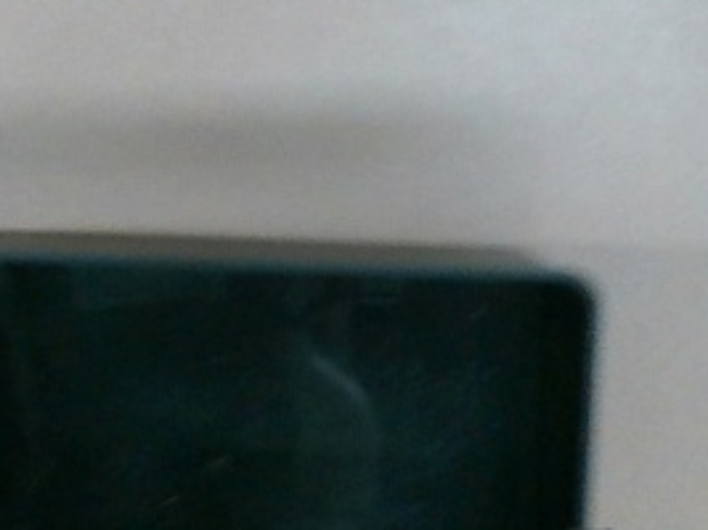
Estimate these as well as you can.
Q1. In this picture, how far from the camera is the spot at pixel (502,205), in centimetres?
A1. 48.1 cm, roughly.

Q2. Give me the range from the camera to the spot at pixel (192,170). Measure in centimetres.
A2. 48.6 cm.

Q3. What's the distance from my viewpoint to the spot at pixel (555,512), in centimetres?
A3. About 48.0 cm from the camera.

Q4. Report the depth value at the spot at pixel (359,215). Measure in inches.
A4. Depth: 19.1 in.

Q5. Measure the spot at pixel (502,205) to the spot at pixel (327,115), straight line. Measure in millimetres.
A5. I get 92 mm.

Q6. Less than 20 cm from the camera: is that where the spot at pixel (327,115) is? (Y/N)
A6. N

